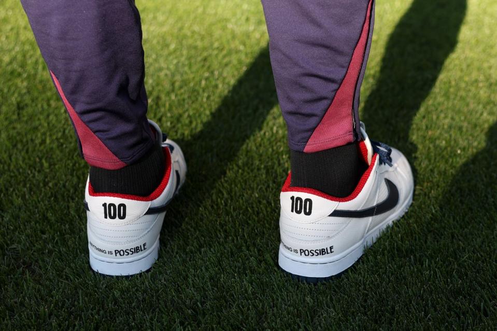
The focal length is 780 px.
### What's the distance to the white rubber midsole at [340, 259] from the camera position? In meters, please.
0.884

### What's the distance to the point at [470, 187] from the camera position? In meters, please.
1.028

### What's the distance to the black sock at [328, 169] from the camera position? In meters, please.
0.871

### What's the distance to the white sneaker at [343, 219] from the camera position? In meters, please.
0.872

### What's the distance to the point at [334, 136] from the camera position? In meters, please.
0.847

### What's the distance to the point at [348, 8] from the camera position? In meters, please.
0.762

